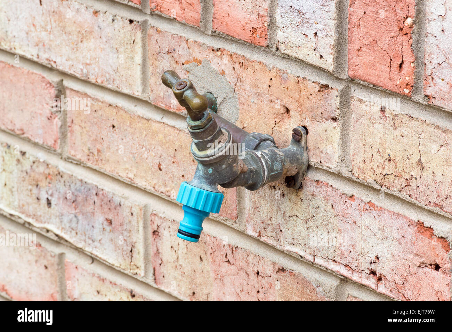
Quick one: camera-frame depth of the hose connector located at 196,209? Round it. Roughly 0.74 meters
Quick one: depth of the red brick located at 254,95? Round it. Roughly 0.82 meters
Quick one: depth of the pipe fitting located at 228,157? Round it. Roughly 0.72 meters
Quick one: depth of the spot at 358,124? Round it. Roughly 0.76 meters
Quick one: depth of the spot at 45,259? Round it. Roughly 1.08 meters
